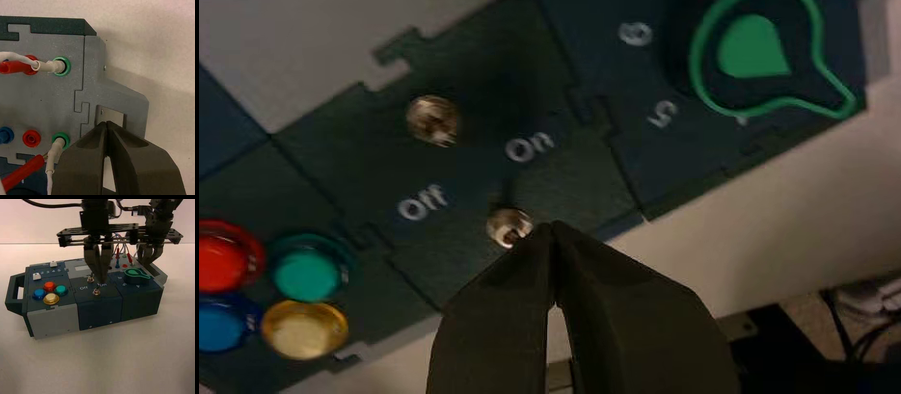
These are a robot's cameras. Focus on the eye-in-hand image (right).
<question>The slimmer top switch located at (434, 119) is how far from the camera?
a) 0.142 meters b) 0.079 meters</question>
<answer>a</answer>
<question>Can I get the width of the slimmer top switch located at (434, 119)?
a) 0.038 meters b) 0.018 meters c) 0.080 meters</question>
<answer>b</answer>
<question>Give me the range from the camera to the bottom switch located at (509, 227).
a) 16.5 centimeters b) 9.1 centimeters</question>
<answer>a</answer>
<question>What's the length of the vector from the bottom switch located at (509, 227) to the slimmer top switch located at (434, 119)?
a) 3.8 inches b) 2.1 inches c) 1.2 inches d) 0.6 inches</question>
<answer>b</answer>
